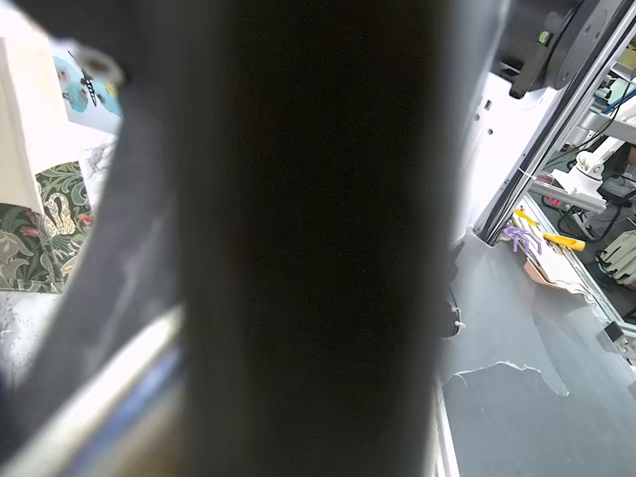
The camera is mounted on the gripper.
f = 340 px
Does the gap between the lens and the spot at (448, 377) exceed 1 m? no
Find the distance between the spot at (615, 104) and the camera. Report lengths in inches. ~23.9 in
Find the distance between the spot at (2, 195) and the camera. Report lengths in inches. ~13.9 in
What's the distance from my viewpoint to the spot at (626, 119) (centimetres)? ~62.2 cm
